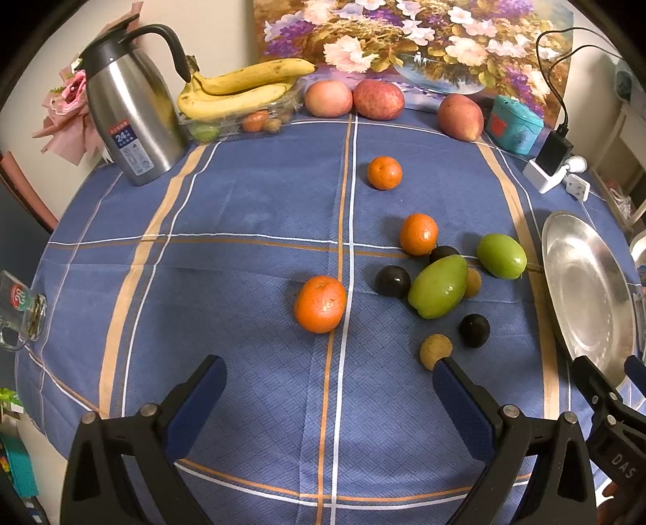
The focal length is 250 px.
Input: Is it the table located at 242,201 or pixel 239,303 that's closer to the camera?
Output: pixel 239,303
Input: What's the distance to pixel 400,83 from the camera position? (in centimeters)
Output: roughly 30.4 centimeters
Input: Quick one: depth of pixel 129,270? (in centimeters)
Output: roughly 21.7 centimeters
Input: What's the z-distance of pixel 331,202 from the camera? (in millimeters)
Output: roughly 239 millimeters
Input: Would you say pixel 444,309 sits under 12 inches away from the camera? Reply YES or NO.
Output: YES
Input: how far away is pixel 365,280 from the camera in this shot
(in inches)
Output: roughly 7.9 inches
